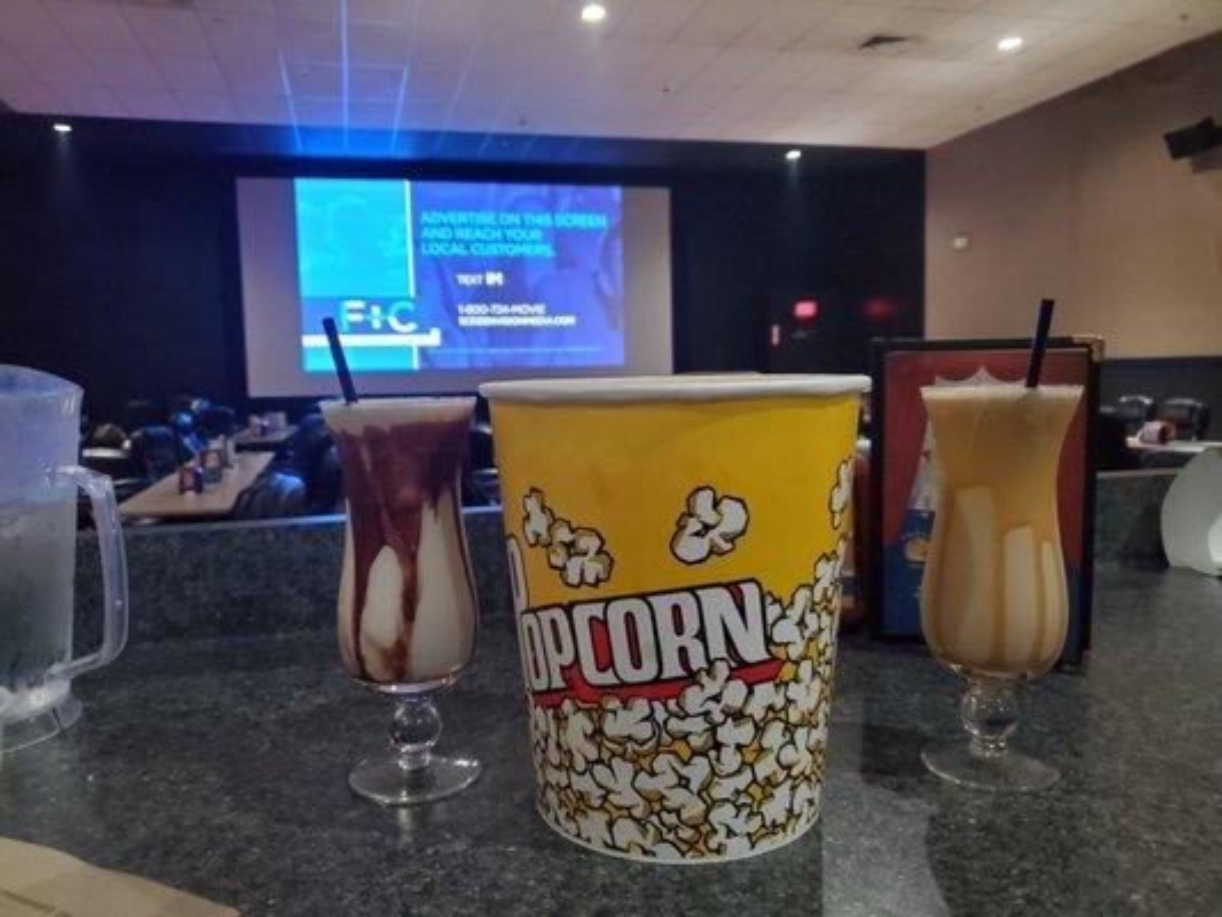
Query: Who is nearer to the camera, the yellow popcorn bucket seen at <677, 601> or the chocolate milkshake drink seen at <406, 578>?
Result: yellow popcorn bucket
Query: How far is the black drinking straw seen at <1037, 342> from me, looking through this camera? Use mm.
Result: 691
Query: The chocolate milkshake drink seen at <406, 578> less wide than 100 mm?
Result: Yes.
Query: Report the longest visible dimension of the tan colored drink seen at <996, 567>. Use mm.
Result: 198
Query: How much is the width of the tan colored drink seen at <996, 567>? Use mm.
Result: 66
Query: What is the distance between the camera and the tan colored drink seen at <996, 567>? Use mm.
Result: 672
